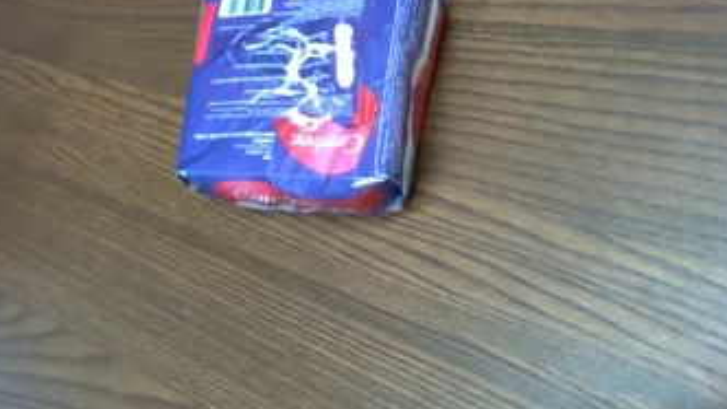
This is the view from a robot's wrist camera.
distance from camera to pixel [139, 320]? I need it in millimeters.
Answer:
about 436 millimeters
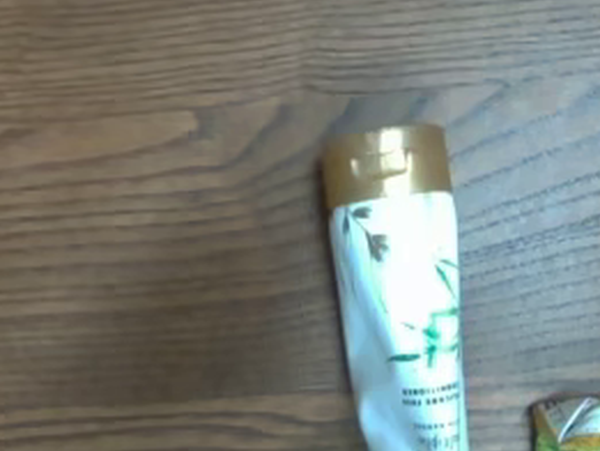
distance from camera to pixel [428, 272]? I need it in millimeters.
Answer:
about 258 millimeters
